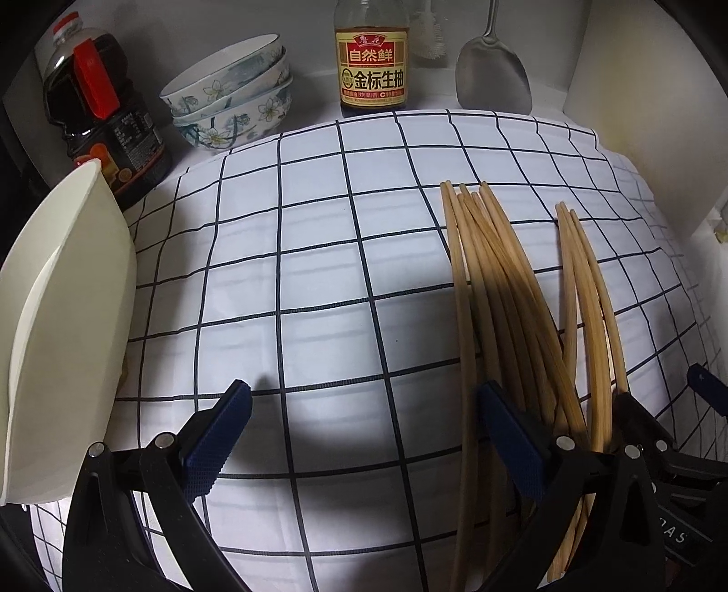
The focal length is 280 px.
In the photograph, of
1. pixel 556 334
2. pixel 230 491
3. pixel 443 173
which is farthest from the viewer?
pixel 443 173

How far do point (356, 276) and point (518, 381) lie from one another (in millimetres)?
95

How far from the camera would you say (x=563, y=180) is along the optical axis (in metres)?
0.181

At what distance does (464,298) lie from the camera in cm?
13.2

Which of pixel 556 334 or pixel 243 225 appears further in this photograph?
pixel 243 225

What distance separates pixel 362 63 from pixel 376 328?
0.212 meters

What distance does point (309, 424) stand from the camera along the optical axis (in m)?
0.111

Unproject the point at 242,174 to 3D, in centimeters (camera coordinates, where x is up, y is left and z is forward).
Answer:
(9.7, 9.1, 17.9)

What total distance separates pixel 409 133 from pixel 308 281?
14.3 centimetres

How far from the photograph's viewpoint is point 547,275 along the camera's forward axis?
0.140 metres

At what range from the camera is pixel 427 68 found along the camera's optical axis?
9.25 inches

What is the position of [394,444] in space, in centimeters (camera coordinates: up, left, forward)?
(-5.9, -1.3, 10.6)

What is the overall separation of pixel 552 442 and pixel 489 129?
0.783 feet

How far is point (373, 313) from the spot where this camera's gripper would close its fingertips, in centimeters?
3.1

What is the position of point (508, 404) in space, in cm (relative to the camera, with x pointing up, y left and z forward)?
(-3.6, -5.1, 8.6)

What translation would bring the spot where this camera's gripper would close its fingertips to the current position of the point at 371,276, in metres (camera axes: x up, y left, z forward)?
(0.049, -0.004, 0.014)

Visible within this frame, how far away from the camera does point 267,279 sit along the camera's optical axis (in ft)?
0.479

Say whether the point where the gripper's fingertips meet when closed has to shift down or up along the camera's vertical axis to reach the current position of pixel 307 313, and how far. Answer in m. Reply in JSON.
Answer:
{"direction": "up", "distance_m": 0.030}

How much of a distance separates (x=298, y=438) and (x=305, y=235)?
0.111 metres

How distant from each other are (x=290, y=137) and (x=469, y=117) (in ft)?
0.498

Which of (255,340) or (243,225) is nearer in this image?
(255,340)

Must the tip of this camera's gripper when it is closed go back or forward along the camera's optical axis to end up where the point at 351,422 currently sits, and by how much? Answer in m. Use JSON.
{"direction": "back", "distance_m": 0.019}

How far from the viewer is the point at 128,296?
0.416 ft

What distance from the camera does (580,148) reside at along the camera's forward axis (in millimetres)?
189

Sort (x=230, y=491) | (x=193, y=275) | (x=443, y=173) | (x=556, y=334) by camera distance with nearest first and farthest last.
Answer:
(x=230, y=491) < (x=556, y=334) < (x=193, y=275) < (x=443, y=173)

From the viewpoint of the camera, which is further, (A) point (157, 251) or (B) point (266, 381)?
(A) point (157, 251)

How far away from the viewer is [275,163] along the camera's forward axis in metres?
0.180
